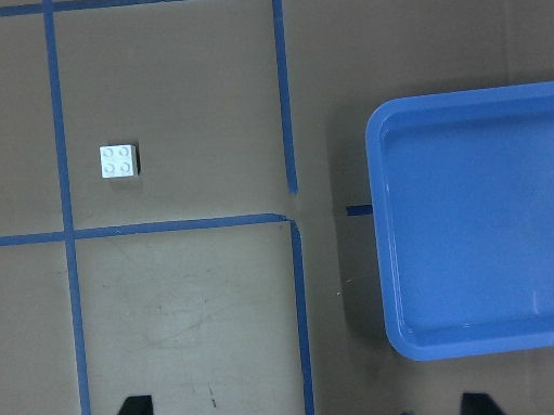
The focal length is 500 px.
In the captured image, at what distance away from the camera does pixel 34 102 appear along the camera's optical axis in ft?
1.781

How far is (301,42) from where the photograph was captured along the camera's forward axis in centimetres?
54.3

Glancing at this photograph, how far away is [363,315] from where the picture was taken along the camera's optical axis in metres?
0.544

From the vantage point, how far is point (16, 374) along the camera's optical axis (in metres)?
0.546

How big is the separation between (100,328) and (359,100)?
0.376 m

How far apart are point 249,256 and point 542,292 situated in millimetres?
316

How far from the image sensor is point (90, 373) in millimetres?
546

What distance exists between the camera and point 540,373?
54.1 centimetres

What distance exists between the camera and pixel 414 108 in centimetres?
50.5

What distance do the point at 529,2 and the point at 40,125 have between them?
1.779ft

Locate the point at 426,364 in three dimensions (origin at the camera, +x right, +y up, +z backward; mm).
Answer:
(163, -171, -543)

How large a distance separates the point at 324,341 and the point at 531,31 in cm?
40.1

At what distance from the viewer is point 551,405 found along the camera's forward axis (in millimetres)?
541

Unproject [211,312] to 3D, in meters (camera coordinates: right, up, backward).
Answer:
(-0.071, -0.115, -0.545)

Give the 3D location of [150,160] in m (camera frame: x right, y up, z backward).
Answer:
(-0.138, 0.051, -0.544)

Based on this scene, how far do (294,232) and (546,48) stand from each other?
334 millimetres

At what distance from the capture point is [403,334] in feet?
1.690

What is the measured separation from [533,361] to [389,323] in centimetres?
17.4
